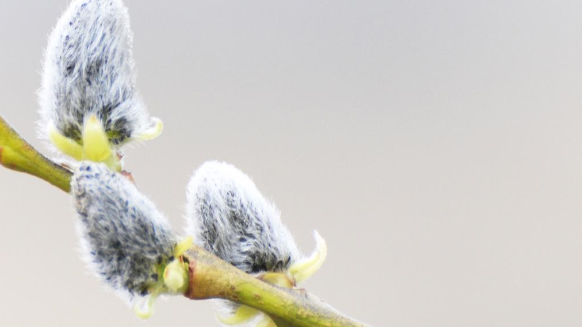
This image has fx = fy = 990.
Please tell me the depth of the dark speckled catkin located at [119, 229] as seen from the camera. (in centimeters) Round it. 14 cm
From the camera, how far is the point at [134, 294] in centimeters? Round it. 15 cm
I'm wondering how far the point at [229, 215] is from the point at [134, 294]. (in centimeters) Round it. 2 cm
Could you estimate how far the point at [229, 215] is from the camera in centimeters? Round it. 16 cm
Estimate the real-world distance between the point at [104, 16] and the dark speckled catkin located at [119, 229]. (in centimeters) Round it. 4 cm
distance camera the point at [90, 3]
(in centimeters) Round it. 15 cm
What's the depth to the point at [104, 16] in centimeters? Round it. 15 cm
